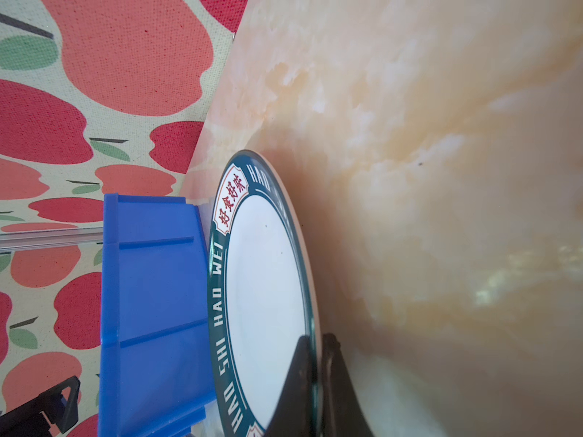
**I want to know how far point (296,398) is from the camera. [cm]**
Estimated at 7cm.

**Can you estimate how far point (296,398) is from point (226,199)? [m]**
My estimate is 0.14m.

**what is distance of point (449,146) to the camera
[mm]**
Looks like 64mm.

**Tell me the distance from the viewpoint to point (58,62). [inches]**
Close to 10in.

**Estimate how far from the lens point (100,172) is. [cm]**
Roughly 48cm.

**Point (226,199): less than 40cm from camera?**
yes

